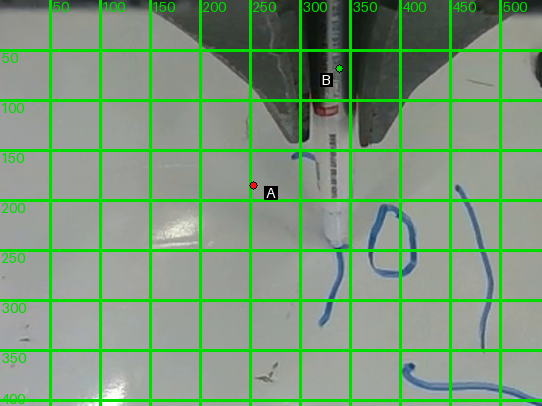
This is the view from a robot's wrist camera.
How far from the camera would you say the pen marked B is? About 11.6 centimeters.
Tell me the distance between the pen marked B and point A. Around 12.0 centimeters, point to point.
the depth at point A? 23.3 centimeters.
